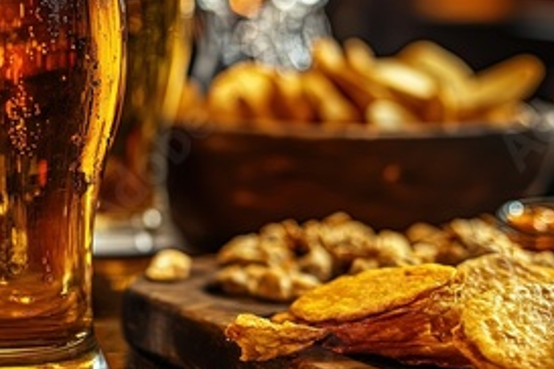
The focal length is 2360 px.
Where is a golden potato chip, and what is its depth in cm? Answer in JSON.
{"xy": [368, 292], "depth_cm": 75.1}
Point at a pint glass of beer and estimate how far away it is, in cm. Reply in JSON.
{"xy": [5, 153], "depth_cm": 73.7}
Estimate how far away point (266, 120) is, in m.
1.077
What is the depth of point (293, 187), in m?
1.033
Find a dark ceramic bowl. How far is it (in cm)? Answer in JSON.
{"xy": [356, 171], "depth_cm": 102.9}
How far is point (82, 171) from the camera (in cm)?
75.5
